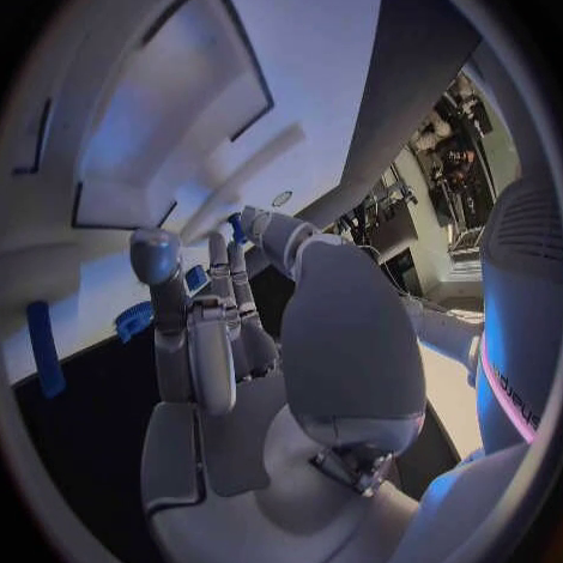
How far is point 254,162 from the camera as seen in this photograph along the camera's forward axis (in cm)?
8.7

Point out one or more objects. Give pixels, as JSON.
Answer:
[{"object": "blue strip", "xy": [44, 347]}]

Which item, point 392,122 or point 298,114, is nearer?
point 298,114

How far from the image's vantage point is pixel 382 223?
4.204 ft

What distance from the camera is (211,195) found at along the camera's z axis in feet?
0.296

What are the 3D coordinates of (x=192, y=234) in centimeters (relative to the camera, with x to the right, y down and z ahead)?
(-7.0, -3.0, 11.4)

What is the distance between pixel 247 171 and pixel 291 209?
12.2 cm

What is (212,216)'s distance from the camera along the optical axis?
0.110 m

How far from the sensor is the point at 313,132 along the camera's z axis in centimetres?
9.2

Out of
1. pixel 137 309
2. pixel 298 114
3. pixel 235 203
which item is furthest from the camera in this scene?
pixel 137 309

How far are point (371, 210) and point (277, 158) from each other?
1530 millimetres

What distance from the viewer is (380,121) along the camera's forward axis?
113mm

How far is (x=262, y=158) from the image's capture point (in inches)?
3.50

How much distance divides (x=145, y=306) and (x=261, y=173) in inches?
7.67

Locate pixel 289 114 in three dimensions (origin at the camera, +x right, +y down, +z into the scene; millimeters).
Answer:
(4, -73, 69)

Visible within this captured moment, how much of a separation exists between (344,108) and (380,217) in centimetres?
153.7

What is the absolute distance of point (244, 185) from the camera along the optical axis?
0.101m
